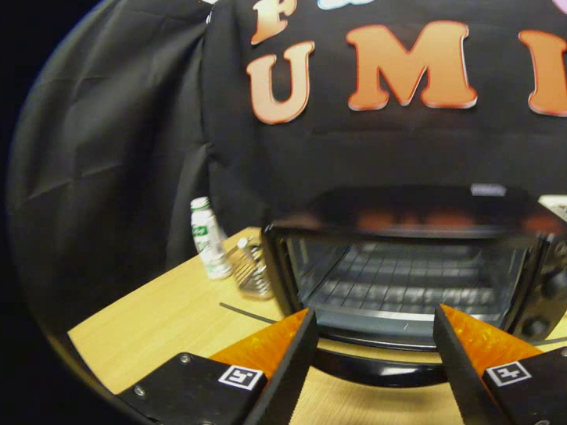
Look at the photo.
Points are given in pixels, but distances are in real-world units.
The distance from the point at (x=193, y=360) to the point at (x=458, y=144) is 0.651 m.
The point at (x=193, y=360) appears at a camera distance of 0.086 m.
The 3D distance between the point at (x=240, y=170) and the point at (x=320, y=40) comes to 0.565 m.
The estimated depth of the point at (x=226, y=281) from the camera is 0.483 m.
